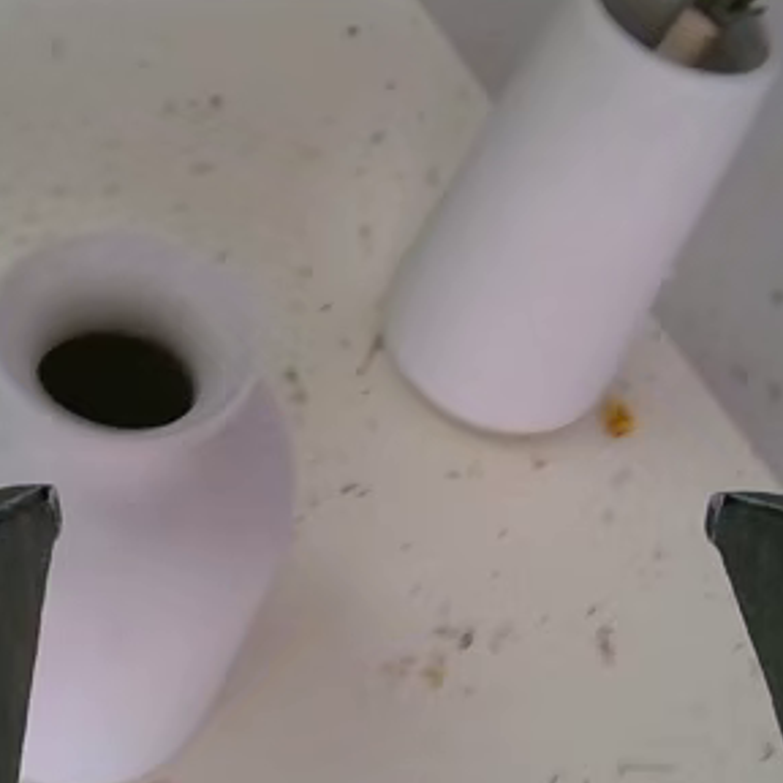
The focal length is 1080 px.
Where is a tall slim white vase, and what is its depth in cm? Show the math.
Pixel: (534, 273)
Edges: (476, 141), (676, 252)
Span in the image = sqrt((676 - 476)^2 + (252 - 141)^2) = 229 px
True span ≈ 6.5 cm
Distance = focal length * true span / span in the image = 1080 * 6.5 / 229 = 30.7 cm
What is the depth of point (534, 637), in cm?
32.8
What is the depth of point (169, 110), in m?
0.429
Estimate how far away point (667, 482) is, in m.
0.375
